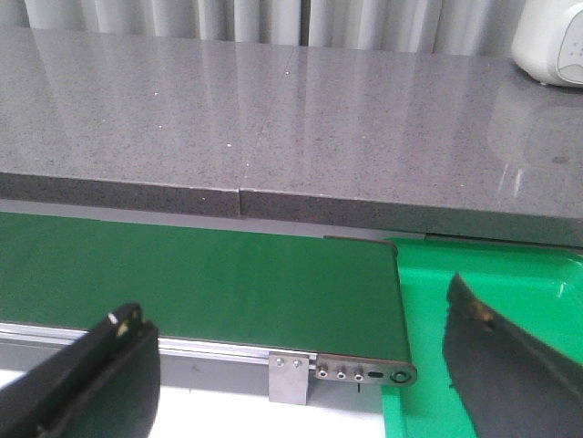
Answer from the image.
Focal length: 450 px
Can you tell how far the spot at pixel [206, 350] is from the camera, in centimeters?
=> The estimated depth of the spot at pixel [206, 350] from the camera is 37.6 cm.
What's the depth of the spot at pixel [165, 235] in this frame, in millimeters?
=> Along the camera's viewing axis, the spot at pixel [165, 235] is 483 mm out.
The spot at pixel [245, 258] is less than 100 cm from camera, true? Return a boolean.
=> True
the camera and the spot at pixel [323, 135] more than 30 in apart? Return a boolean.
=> False
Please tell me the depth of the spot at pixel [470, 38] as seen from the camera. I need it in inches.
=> The z-distance from the camera to the spot at pixel [470, 38] is 39.9 in.
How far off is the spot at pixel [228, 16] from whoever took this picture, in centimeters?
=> Along the camera's viewing axis, the spot at pixel [228, 16] is 108.1 cm out.
